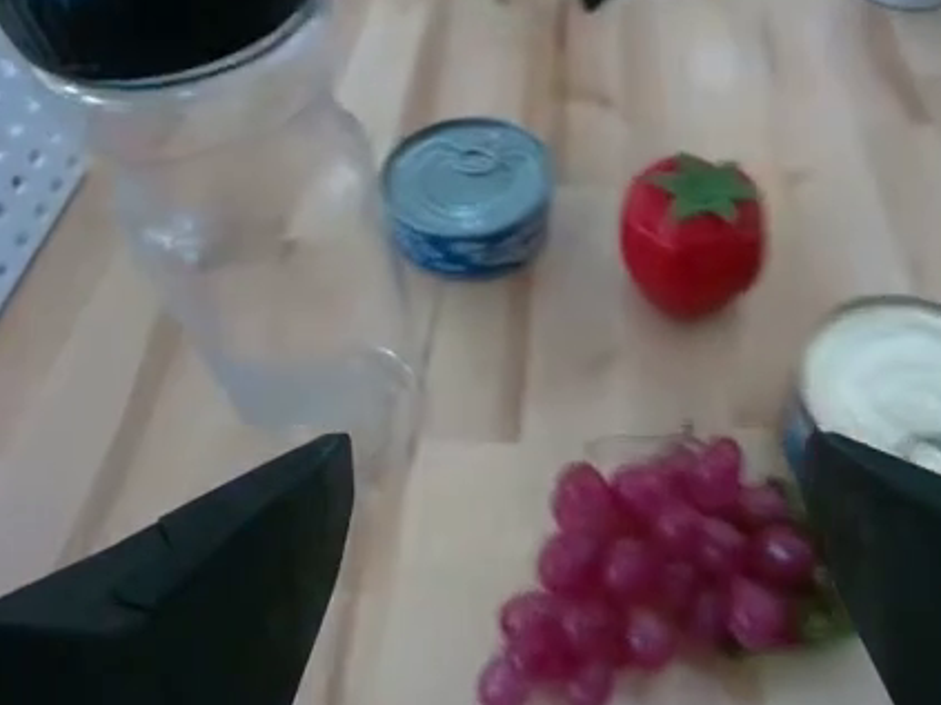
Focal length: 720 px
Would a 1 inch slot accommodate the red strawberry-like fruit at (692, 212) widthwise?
No
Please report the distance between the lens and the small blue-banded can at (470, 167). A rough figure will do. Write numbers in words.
Fourteen inches
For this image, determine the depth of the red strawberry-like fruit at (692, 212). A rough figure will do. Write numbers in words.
Eleven inches
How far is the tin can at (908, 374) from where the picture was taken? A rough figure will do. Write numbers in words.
Ten inches
